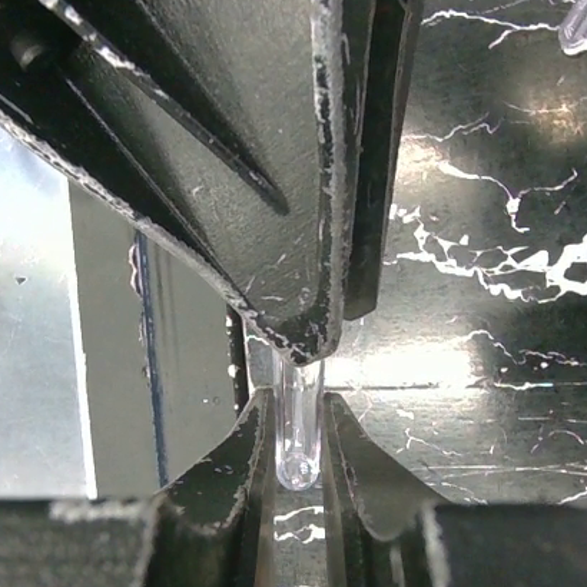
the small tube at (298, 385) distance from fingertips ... 0.6 inches
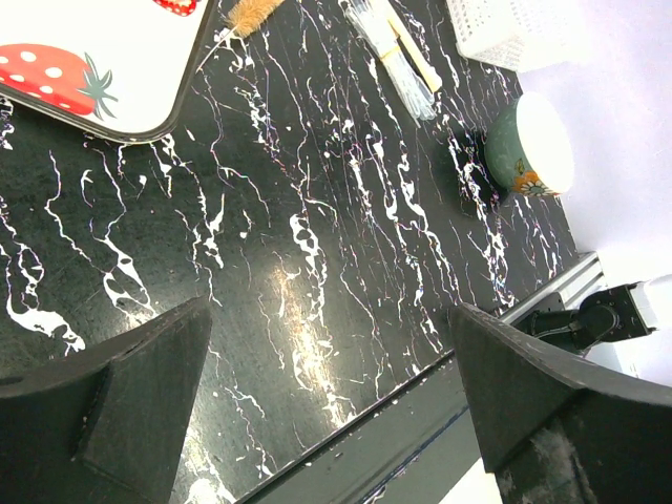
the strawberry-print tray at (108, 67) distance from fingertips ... 11.4 inches
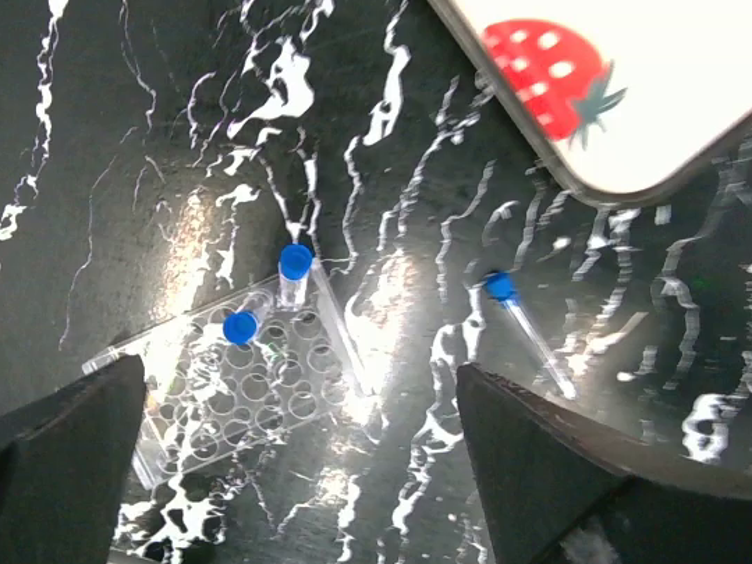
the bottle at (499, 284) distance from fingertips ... 7.2 inches
